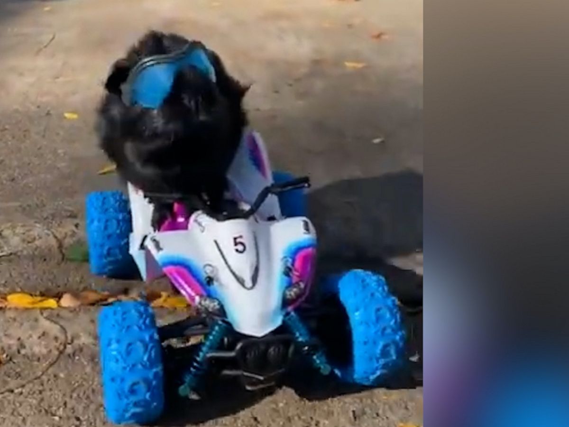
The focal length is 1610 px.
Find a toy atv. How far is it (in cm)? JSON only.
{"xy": [229, 292], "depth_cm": 143.2}
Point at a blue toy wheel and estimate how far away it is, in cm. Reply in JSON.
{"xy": [130, 363], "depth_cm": 139.2}
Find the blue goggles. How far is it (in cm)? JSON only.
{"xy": [162, 75], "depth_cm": 149.7}
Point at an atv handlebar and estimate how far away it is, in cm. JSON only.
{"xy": [235, 214], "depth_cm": 149.9}
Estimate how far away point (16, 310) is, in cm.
162.0
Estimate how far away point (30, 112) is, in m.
2.04
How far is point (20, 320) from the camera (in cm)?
160.3
